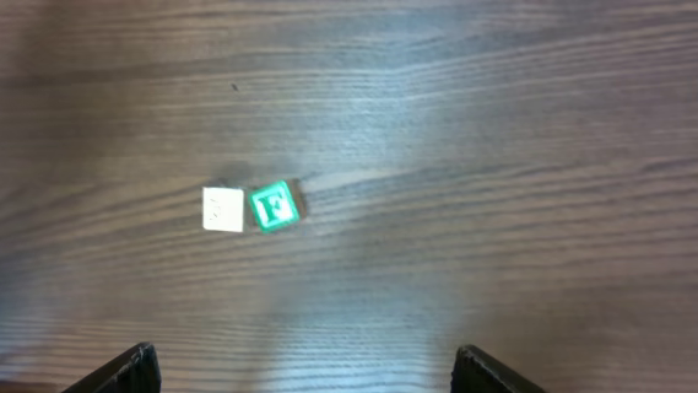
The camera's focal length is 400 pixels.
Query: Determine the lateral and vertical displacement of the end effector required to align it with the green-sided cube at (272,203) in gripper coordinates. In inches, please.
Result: Left by 0.9 inches, then down by 1.4 inches
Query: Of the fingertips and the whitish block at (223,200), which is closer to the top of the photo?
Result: The whitish block at (223,200)
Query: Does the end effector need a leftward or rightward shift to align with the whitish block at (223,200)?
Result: Left
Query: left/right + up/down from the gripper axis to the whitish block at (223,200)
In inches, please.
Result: Left by 2.3 inches, then down by 1.4 inches
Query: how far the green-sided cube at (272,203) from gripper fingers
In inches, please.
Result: 7.5 inches
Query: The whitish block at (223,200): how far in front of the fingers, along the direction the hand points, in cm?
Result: 19.2 centimetres
